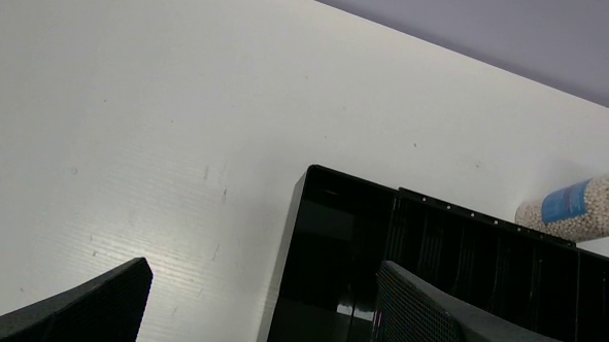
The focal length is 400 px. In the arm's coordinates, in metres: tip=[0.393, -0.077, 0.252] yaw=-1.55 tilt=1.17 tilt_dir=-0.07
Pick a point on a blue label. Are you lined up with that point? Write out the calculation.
Blue label: pixel (564, 204)
Where the gripper would land, going straight down: (221, 307)
Error right in the picture ~ 0.333 m
Error up in the picture ~ 0.104 m
Picture right, in the arm's axes = (cos(yaw), sin(yaw)) = (cos(-1.55), sin(-1.55)) = (0.021, -1.000)
Picture up, in the arm's axes = (-sin(yaw), cos(yaw)) = (1.000, 0.021)
Move = error right * picture right + error up * picture up = 0.333 * (0.021, -1.000) + 0.104 * (1.000, 0.021) = (0.111, -0.331) m
Goal = tip + move = (0.393, -0.077) + (0.111, -0.331) = (0.504, -0.408) m
Length of the move = sqrt(0.111**2 + (-0.331)**2) = 0.349 m
Lined up (within 0.02 m)? 0.349 >= 0.02, so no
